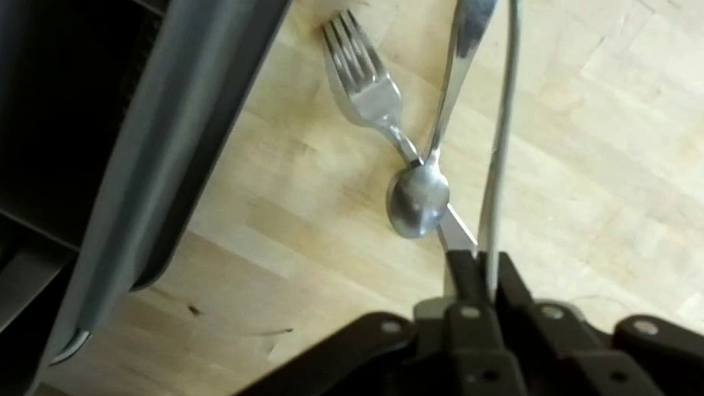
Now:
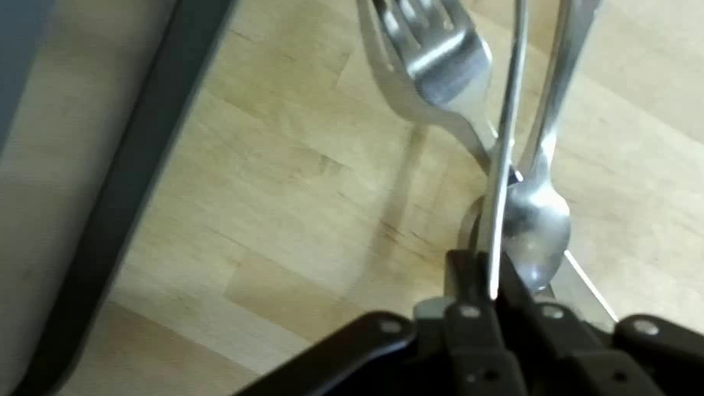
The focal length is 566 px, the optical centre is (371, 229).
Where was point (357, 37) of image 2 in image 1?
[324, 75]
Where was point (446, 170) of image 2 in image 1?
[378, 155]
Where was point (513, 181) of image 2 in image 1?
[418, 163]
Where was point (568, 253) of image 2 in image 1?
[449, 205]
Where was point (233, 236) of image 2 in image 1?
[250, 189]
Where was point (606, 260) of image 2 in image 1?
[472, 209]
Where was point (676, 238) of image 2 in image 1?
[516, 199]
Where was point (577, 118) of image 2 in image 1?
[457, 127]
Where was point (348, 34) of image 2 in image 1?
[319, 73]
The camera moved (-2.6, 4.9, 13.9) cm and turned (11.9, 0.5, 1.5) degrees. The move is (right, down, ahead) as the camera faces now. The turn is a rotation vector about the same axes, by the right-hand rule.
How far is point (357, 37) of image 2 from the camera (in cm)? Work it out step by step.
In image 1: (324, 75)
Lens distortion: small
Without the rotation = (324, 75) rotated by (-11.9, -0.5, -1.5) degrees = (318, 197)
Shift in y = 197 − 37 = 160 px
Pixels from centre = 197 − 229 = -32 px
Depth = (focal length × move down − pixels from centre × move ahead) ÷ shift = (566 × 4.9 − (-32) × 13.9) ÷ 160 = (2773.4 − (-444.8)) ÷ 160 = 3218.2 ÷ 160 = 20.1 cm
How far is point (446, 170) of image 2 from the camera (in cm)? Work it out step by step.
In image 1: (378, 155)
Lens distortion: small
Without the rotation = (378, 155) rotated by (-11.9, -0.5, -1.5) degrees = (373, 273)
Shift in y = 273 − 170 = 103 px
Pixels from centre = 273 − 229 = 44 px
Depth = (focal length × move down − pixels from centre × move ahead) ÷ shift = (566 × 4.9 − 44 × 13.9) ÷ 103 = (2773.4 − 611.6) ÷ 103 = 2161.8 ÷ 103 = 21.0 cm
